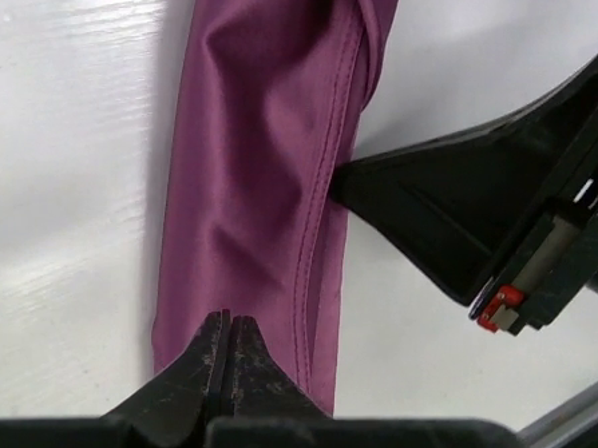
Where along the depth axis is the point at (396,87), counting from the camera?
Roughly 0.250 m.
What's the range from the camera to the point at (586,14)?
Roughly 0.304 m.
I'm trying to figure out if the point at (200,43) or the point at (248,238) is closer to the camera. Which?
The point at (200,43).
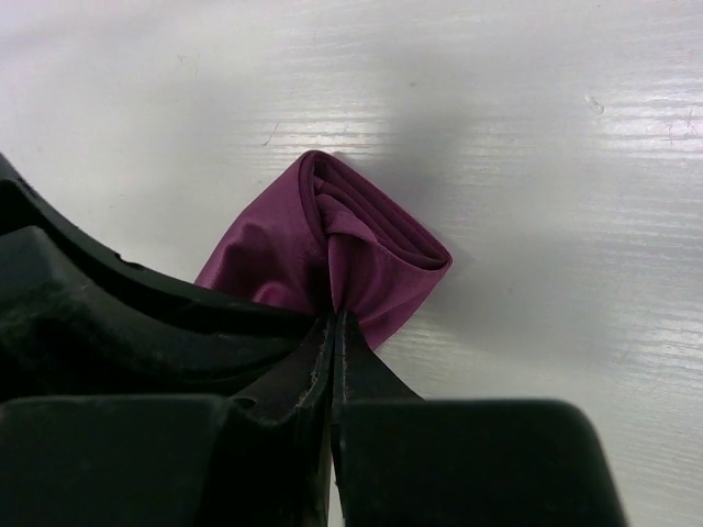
Where along the depth axis is the point at (260,167), counting from the camera?
Roughly 0.191 m.
What's the range from the camera to the point at (468,260)?
Roughly 0.163 m.
I'm trying to figure out if the point at (297,359) or the point at (399,145) is closer to the camera. Which?
The point at (297,359).
